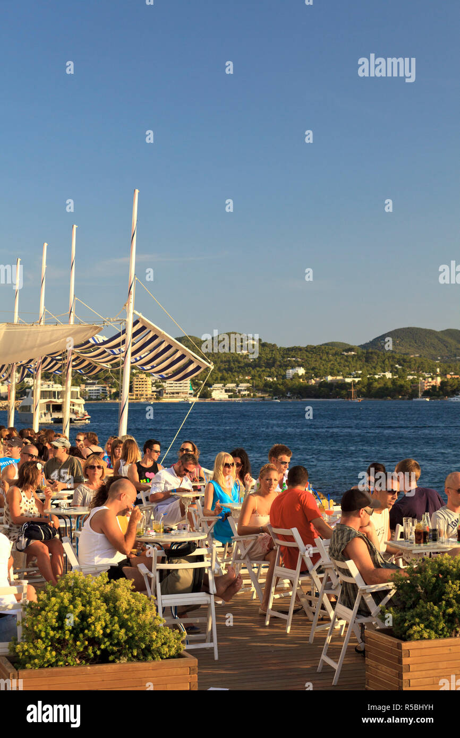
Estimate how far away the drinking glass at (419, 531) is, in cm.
506.6
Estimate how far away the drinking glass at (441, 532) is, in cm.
514.8
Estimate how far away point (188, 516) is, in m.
8.055
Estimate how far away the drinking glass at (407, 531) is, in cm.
515.2
